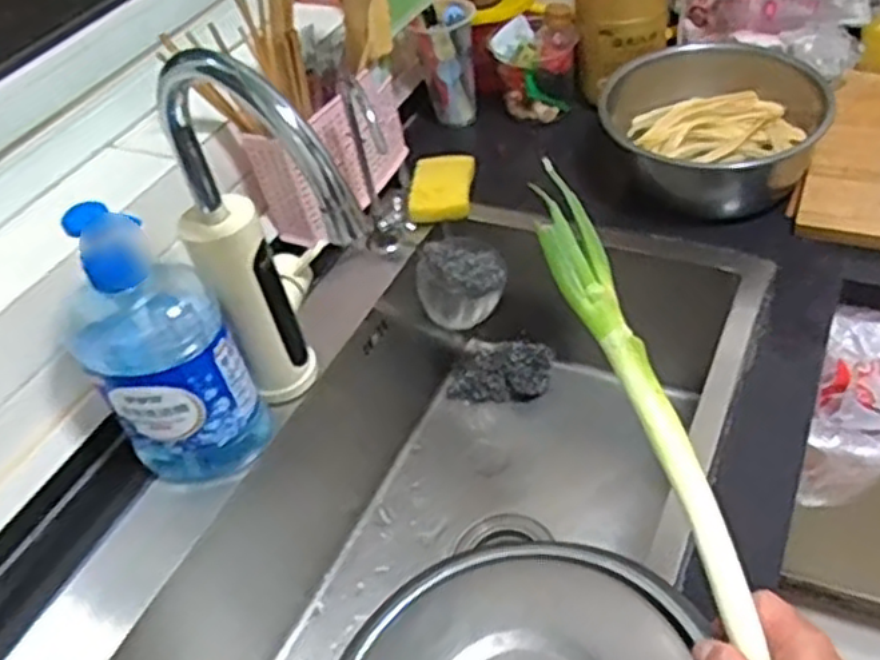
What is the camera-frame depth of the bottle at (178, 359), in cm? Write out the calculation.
Edges: (69, 209), (238, 473)
True size across the line of sight: about 25.1 cm
Apparent size = sqrt((238 - 69)^2 + (473 - 209)^2) = 313 px
Focal length: about 860 px
Depth = focal length * true size / apparent size = 860 * 25.1 / 313 = 69.0 cm
